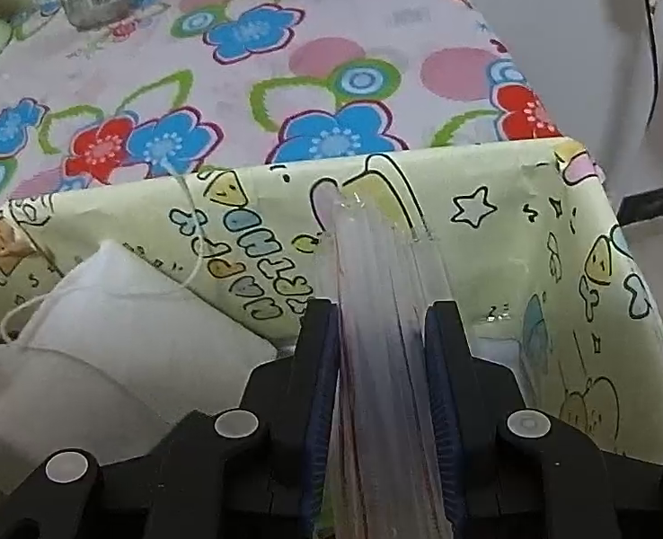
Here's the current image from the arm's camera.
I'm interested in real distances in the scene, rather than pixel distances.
[INFO] point 584,223 / point 168,46 distance: 39.4 cm
[INFO] point 496,413 z-depth: 8.6 cm
[INFO] point 168,46 depth: 42.2 cm
[INFO] camera-nearest of point 36,174 and point 584,223: point 584,223
[INFO] measured distance point 597,430 to point 36,174: 36.6 cm
[INFO] depth of point 597,430: 12.2 cm
[INFO] direct distance point 496,413–point 563,93: 82.2 cm
